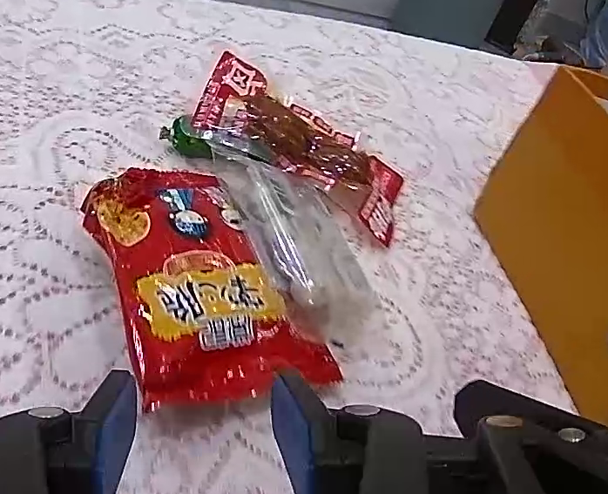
What depth does the camera see point <85, 147> at?
[a] 26.5 in
[b] 5.8 in
[c] 2.7 in
[d] 12.4 in
[d]

Quick one: point <221, 410> or point <606, 49>, which is farther out from the camera?
[a] point <221, 410>
[b] point <606, 49>
[b]

What depth does the camera see point <22, 376> at?
[a] 18.7 in
[b] 8.6 in
[c] 3.9 in
[b]

